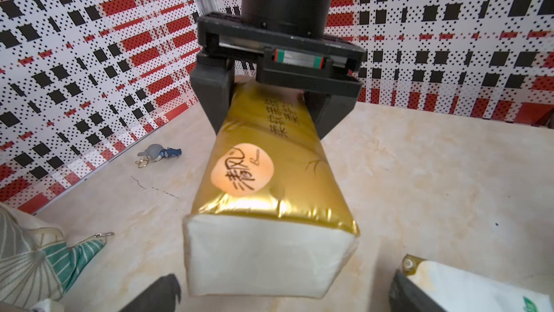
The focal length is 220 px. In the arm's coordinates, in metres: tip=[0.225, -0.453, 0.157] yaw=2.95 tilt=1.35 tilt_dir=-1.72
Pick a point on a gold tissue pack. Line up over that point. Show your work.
Gold tissue pack: at (271, 228)
Spot straight below the gripper: below the image
Offset right in the image: about -0.001 m
Offset up in the image: about 0.015 m
Image right, in the arm's axes = (cos(yaw), sin(yaw)) = (cos(2.95), sin(2.95)) = (-0.982, 0.190)
Image up, in the arm's axes = (-sin(yaw), cos(yaw)) = (-0.190, -0.982)
Move = offset right * image right + offset up * image up = -0.001 * (-0.982, 0.190) + 0.015 * (-0.190, -0.982) = (-0.002, -0.015) m
New position = tip + move = (0.225, -0.453) + (-0.002, -0.015) = (0.223, -0.468) m
Length of the move = sqrt((-0.002)^2 + (-0.015)^2) = 0.015 m
Lined up to begin with (within 0.02 m)? 0.015 < 0.02, so yes
